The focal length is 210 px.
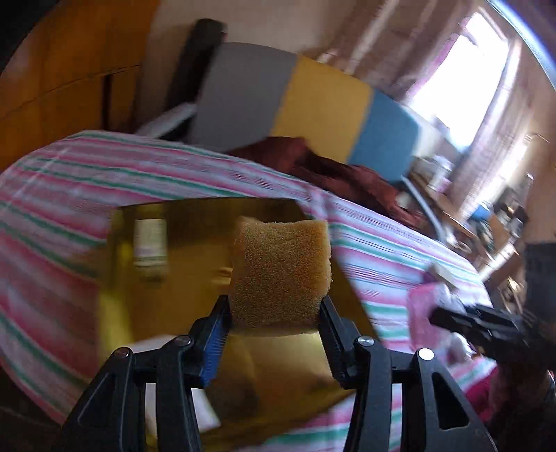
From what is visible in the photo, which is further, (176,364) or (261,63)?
(261,63)

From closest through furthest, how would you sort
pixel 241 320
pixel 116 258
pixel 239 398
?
1. pixel 241 320
2. pixel 239 398
3. pixel 116 258

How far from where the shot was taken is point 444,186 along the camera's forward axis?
1147mm

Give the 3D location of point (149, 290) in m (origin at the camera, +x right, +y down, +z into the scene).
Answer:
(-0.142, 0.055, 0.213)

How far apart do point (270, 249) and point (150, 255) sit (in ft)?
0.53

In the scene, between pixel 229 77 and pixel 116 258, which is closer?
pixel 116 258

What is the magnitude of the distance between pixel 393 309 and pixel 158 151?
0.57 meters

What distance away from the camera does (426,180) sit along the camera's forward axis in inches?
43.89

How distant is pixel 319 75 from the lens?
2.294 ft

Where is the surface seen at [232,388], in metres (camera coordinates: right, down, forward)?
(-0.040, 0.145, 0.174)

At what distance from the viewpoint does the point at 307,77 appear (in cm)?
70.8

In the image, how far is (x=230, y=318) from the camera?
0.354 feet

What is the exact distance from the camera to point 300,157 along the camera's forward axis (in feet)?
1.92

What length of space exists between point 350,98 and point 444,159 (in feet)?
2.61

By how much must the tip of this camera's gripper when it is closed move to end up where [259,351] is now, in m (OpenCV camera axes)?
(-0.014, 0.083, 0.079)

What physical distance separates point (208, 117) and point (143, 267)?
84.5cm

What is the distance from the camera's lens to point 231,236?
0.998ft

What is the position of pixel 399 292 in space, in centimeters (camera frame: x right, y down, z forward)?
(23.7, 9.3, 34.3)

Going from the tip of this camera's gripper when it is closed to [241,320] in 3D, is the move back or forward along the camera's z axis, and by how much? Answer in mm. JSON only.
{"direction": "back", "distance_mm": 22}

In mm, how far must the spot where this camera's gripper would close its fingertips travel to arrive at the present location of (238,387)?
124

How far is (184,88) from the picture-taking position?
0.75 metres

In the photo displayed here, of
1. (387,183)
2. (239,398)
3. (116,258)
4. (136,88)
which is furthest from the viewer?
(136,88)

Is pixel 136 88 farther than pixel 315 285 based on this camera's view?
Yes

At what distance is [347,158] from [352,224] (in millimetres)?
634

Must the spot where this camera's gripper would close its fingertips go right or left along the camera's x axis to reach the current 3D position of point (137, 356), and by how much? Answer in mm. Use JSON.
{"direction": "left", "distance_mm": 57}

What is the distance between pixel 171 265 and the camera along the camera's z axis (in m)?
0.24

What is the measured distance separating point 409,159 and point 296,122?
642 millimetres
